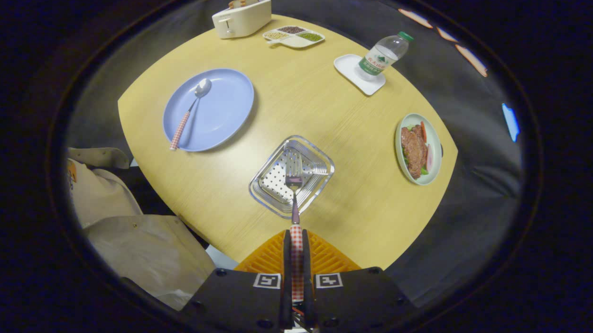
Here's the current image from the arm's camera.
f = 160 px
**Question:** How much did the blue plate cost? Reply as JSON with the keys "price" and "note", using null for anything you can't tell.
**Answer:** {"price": null, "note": "The price can't be told from the photo."}

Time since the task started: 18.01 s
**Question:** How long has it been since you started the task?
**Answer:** It has been 18.01 s since I started the task.

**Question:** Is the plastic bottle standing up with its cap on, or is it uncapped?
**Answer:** Upright, cap on.

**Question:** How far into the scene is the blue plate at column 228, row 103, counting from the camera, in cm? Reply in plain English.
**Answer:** I'd estimate 28.5 cm.

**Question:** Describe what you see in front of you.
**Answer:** I see a light wooden table with a blue plate holding a spoon, an oval dish of food, a plastic bottle on a small white tray, and a sectioned dish near the far edge. My gripper is holding a fork over a rectangular container in the middle. Dark material surrounds much of the table.

